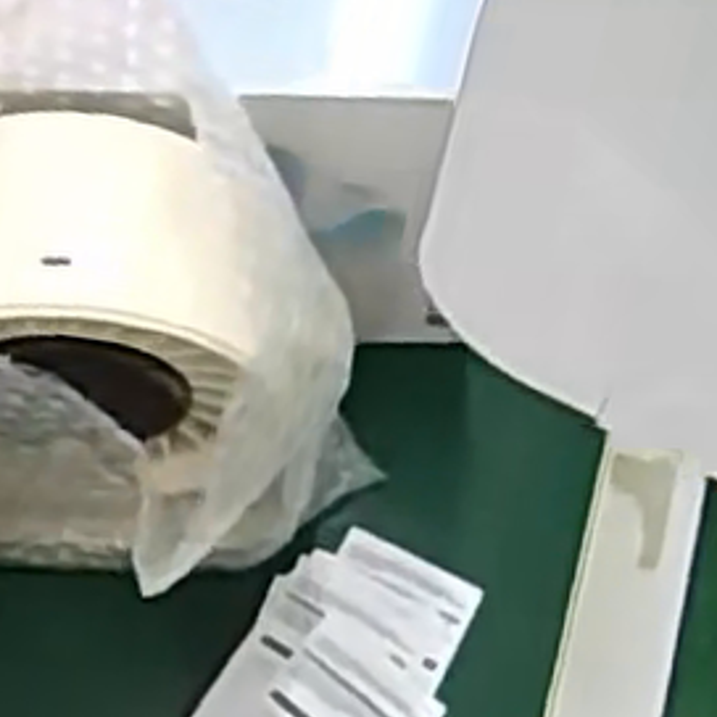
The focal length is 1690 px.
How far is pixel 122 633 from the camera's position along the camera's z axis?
0.608 metres

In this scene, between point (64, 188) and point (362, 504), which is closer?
point (64, 188)

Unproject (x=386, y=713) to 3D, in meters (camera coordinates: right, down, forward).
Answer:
(0.010, 0.128, 0.607)

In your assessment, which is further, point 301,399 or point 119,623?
point 119,623

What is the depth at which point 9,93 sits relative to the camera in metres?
0.515

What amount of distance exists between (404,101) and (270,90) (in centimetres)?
4.3

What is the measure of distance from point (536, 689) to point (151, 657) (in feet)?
0.465

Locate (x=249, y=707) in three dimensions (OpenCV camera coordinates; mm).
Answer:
(-39, 125, 599)

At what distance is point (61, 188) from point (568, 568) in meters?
0.257

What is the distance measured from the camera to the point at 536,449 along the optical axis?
65.1cm

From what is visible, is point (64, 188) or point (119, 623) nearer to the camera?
point (64, 188)

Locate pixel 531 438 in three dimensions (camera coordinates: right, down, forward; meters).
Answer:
(0.066, 0.031, 0.652)

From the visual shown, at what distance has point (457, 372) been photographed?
670mm

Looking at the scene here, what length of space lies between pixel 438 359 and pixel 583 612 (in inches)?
4.53

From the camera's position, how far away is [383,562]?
63.4 cm

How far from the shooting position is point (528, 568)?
25.03 inches

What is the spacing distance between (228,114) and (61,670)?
0.213 meters

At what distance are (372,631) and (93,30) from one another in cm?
24.5

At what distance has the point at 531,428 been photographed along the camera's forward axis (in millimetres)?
653

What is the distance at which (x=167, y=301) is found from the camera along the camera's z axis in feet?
1.530

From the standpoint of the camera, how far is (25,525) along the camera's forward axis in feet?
1.957
